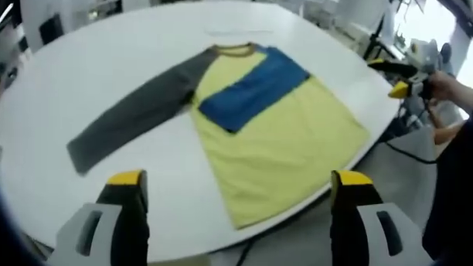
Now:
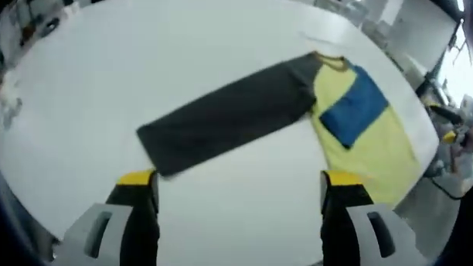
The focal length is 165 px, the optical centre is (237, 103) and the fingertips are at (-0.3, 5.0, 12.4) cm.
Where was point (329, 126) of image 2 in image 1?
[208, 115]
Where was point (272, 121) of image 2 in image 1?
[147, 122]
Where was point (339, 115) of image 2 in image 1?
[221, 102]
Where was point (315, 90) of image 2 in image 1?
[200, 83]
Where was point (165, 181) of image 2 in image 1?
[83, 177]
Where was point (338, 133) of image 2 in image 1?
[218, 120]
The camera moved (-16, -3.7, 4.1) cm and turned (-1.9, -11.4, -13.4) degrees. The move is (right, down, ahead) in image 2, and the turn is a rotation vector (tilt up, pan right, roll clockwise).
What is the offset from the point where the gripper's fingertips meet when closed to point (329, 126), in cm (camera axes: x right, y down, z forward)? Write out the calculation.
Same point in image 1: (208, 115)
Lens distortion: too large to triangulate
Depth by eye ≈ 25.8 cm
Right of the camera ≈ 16.3 cm
Down from the camera ≈ 4.0 cm
Offset = (right, down, depth) - fingertips = (16.3, 4.0, 25.8) - (-0.3, 5.0, 12.4) = (16.6, -1.0, 13.4) cm
Between the fingers? no
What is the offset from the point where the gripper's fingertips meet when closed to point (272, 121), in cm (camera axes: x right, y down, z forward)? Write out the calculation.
Same point in image 1: (147, 122)
Lens distortion: too large to triangulate
Depth by eye ≈ 25.5 cm
Right of the camera = (x - centre x) × depth / focal length = (272 - 237) × 25.5 / 165 = 5.4 cm
Down from the camera = (y - centre y) × depth / focal length = (121 - 103) × 25.5 / 165 = 2.8 cm
Offset = (right, down, depth) - fingertips = (5.4, 2.8, 25.5) - (-0.3, 5.0, 12.4) = (5.7, -2.2, 13.1) cm
Between the fingers? no
